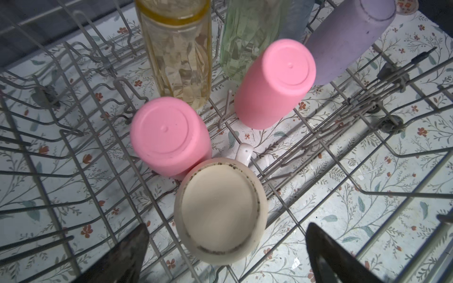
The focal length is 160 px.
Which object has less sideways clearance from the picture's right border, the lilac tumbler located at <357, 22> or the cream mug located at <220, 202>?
the lilac tumbler
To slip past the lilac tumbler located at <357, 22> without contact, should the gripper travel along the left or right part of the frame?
left
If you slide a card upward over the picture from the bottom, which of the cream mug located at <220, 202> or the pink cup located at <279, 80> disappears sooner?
the cream mug
